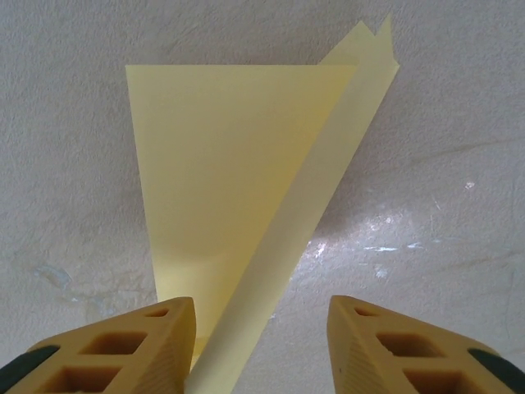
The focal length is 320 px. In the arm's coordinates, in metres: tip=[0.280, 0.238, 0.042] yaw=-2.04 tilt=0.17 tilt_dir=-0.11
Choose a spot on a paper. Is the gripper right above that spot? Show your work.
Paper: pixel (247, 148)
Spot straight below the gripper: (266, 277)
Error right in the image ≈ -0.007 m
Error up in the image ≈ 0.042 m
Image right, in the arm's axes = (cos(yaw), sin(yaw)) = (cos(-2.04), sin(-2.04)) = (-0.452, -0.892)
Image up, in the arm's axes = (-sin(yaw), cos(yaw)) = (0.892, -0.452)
Move = error right × image right + error up × image up = -0.007 × (-0.452, -0.892) + 0.042 × (0.892, -0.452) = (0.041, -0.013) m
Goal = tip + move = (0.280, 0.238) + (0.041, -0.013) = (0.321, 0.225) m
Distance to move = √(0.041² + (-0.013)²) = 0.043 m
Lined up (within 0.02 m)? 0.043 ≥ 0.02, so no
